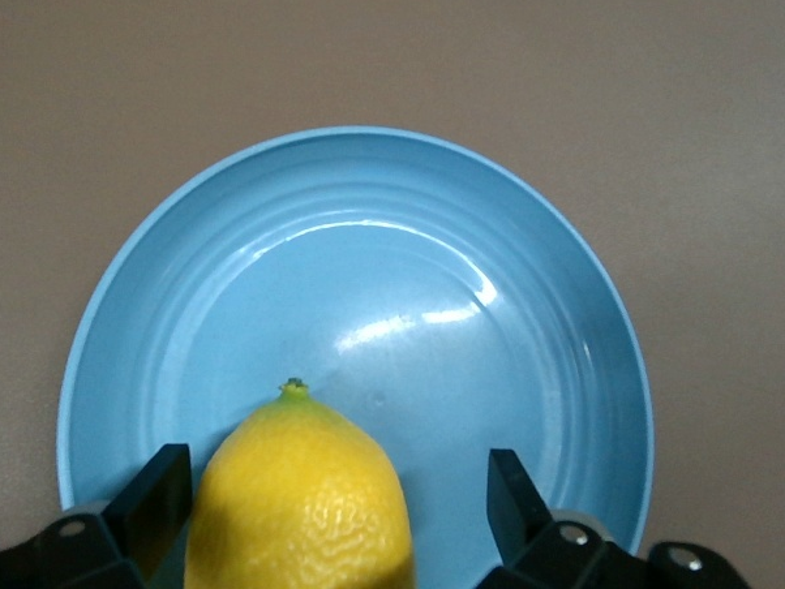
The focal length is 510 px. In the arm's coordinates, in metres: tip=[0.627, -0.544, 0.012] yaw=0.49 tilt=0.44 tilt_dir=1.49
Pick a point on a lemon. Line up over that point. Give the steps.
Lemon: pixel (301, 502)
Where the gripper would land: (340, 472)
Offset right in the picture ≈ -0.018 m
Offset up in the picture ≈ -0.003 m
Picture right, in the arm's axes = (cos(yaw), sin(yaw)) = (cos(0.49), sin(0.49)) = (0.882, 0.471)
Picture up, in the arm's axes = (-sin(yaw), cos(yaw)) = (-0.471, 0.882)
Move = offset right * picture right + offset up * picture up = -0.018 * (0.882, 0.471) + (-0.003) * (-0.471, 0.882) = (-0.014, -0.011) m
Target = tip + move = (0.627, -0.544) + (-0.014, -0.011) = (0.613, -0.555) m
Distance to move = sqrt((-0.014)^2 + (-0.011)^2) = 0.018 m
Lined up to begin with (within 0.02 m)? 0.018 < 0.02, so yes
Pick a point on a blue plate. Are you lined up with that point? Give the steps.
Blue plate: pixel (472, 252)
Where the gripper would land: (340, 472)
Offset right in the picture ≈ 0.053 m
Offset up in the picture ≈ 0.080 m
Picture right, in the arm's axes = (cos(yaw), sin(yaw)) = (cos(0.49), sin(0.49)) = (0.882, 0.471)
Picture up, in the arm's axes = (-sin(yaw), cos(yaw)) = (-0.471, 0.882)
Move = offset right * picture right + offset up * picture up = 0.053 * (0.882, 0.471) + 0.080 * (-0.471, 0.882) = (0.009, 0.096) m
Target = tip + move = (0.627, -0.544) + (0.009, 0.096) = (0.636, -0.448) m
Distance to move = sqrt(0.009^2 + 0.096^2) = 0.096 m
Lined up (within 0.02 m)? 0.096 >= 0.02, so no
